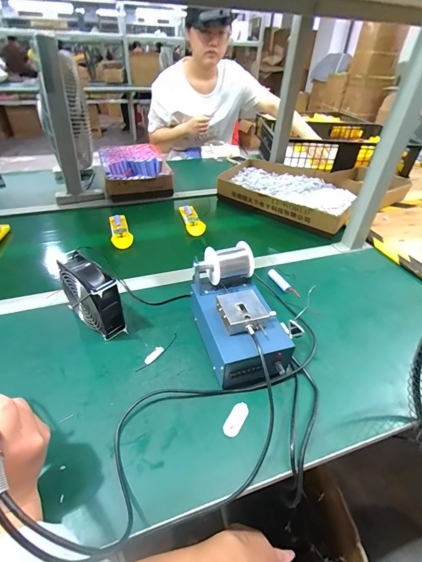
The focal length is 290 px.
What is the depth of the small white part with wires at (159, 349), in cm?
50.0
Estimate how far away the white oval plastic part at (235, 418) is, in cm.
41.6
